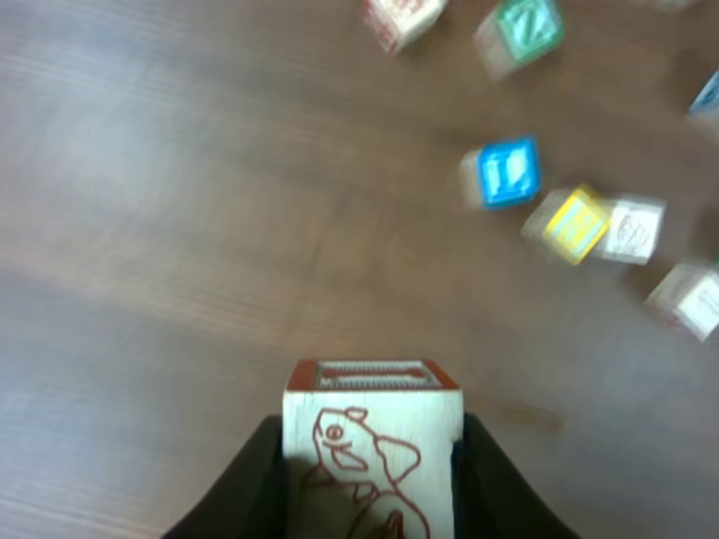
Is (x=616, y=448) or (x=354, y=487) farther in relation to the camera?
(x=616, y=448)

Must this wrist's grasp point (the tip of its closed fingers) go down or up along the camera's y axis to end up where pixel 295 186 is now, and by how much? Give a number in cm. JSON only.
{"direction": "up", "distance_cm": 8.3}

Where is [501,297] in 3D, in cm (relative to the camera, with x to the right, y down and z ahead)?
(8.9, 1.7, 30.4)

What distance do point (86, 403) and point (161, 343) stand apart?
2.32 inches

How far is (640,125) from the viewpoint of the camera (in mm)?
294

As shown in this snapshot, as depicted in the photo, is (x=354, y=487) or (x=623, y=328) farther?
(x=623, y=328)

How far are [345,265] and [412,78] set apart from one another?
0.12m

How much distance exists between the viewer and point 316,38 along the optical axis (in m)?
0.28

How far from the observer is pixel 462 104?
0.29 metres

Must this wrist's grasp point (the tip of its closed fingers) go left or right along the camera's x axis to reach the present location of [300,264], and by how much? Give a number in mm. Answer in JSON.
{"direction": "left", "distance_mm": 37}

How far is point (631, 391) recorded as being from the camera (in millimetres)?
319

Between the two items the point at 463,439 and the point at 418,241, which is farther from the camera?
the point at 418,241

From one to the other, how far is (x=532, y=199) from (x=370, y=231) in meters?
0.10

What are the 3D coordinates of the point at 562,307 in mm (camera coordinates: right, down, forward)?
(130, 24, 307)

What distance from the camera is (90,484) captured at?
304 millimetres

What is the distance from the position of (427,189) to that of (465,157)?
0.03 m

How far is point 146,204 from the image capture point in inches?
11.13

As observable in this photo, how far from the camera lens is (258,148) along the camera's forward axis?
282 millimetres

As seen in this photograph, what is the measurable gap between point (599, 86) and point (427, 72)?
106 mm

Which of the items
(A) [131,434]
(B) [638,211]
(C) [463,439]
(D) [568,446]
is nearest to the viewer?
(C) [463,439]

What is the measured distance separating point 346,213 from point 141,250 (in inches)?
4.78

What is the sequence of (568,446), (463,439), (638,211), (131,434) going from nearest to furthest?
(463,439) → (638,211) → (131,434) → (568,446)

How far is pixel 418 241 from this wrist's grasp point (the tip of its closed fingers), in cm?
21.0

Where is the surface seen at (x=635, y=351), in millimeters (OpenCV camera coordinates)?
(183, 54, 315)

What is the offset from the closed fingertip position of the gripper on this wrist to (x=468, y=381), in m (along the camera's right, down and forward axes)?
(0.068, 0.038, 0.215)

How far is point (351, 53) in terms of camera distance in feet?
0.91

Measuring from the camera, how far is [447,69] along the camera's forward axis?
0.926 ft
